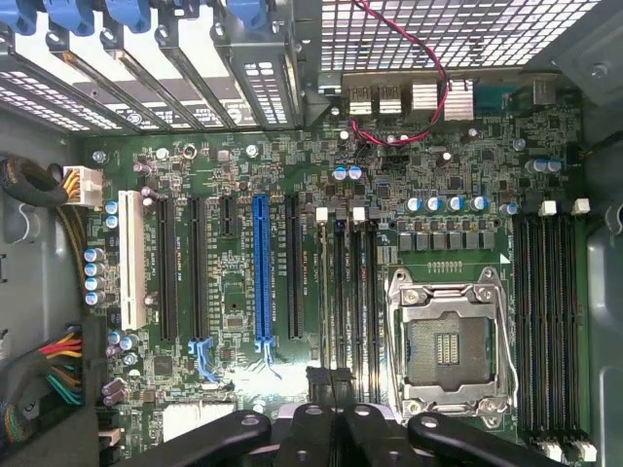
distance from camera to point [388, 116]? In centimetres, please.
23.5 centimetres
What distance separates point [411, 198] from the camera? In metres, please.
0.235 metres
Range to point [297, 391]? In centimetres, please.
24.5 centimetres
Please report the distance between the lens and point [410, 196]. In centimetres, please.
24.5 centimetres
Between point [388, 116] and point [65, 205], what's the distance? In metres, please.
0.205 metres
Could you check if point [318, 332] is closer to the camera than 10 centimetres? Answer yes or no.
no
